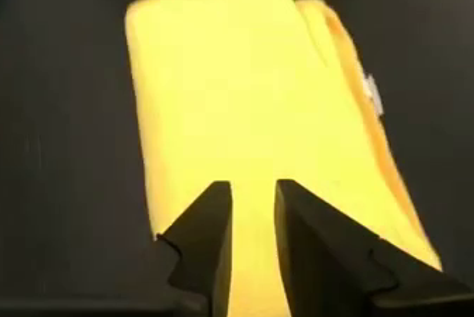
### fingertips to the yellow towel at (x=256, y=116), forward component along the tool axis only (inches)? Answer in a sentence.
To be level with the yellow towel at (x=256, y=116), the gripper must still advance 3.9 inches.

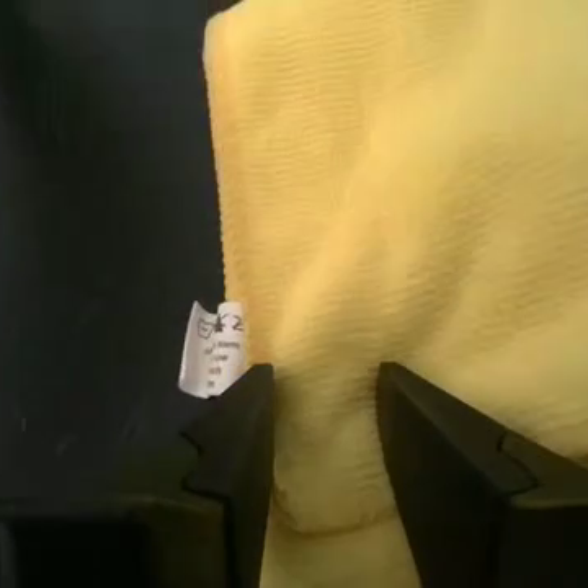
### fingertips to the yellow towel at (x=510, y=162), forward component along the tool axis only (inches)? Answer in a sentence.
To be level with the yellow towel at (x=510, y=162), the gripper must still advance 1.1 inches.

